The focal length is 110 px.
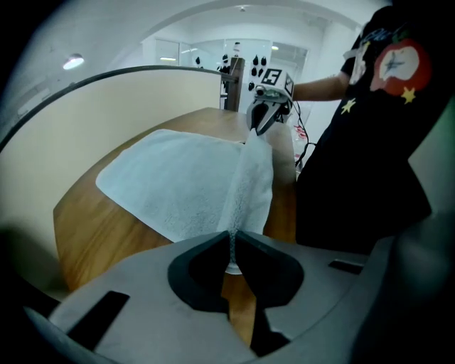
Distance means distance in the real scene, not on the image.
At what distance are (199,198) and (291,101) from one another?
0.35 meters

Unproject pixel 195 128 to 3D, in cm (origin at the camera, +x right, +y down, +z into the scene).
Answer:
(-14.2, -21.9, 41.2)

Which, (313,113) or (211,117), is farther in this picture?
(313,113)

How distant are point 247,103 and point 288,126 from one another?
9.367ft

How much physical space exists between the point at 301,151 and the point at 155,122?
1.71 m

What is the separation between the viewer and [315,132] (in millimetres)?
1669

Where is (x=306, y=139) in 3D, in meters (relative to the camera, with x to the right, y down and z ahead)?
(1.107, -0.592, 1.301)

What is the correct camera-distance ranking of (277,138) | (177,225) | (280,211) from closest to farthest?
(177,225) < (280,211) < (277,138)

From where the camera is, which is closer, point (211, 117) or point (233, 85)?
point (211, 117)

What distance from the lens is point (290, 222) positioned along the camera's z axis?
175 mm

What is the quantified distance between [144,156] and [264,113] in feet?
1.17

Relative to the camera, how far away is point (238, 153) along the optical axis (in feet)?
0.97

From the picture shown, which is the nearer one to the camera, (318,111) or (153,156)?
(153,156)

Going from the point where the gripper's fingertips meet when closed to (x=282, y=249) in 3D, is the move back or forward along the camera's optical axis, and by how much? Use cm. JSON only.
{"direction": "back", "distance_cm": 4.8}

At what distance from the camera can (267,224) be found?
17.1cm

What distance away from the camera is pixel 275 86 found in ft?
0.68

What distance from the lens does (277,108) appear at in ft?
0.78

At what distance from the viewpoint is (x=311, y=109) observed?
159.4 cm

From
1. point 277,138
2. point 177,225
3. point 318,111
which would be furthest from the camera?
point 318,111

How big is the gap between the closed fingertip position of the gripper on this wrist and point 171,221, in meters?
0.11

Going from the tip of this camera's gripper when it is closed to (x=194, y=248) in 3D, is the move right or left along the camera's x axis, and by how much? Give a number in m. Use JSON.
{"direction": "left", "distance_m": 0.033}

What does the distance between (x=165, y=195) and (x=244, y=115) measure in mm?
659

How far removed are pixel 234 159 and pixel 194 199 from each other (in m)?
0.15

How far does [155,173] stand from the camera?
218 millimetres

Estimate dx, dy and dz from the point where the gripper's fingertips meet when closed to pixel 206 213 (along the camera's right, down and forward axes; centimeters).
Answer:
(-4.7, 0.1, 6.1)

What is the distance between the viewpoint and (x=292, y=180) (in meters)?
0.25

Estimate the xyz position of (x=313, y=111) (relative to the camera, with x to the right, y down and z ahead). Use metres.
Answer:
(1.590, -1.319, 1.511)
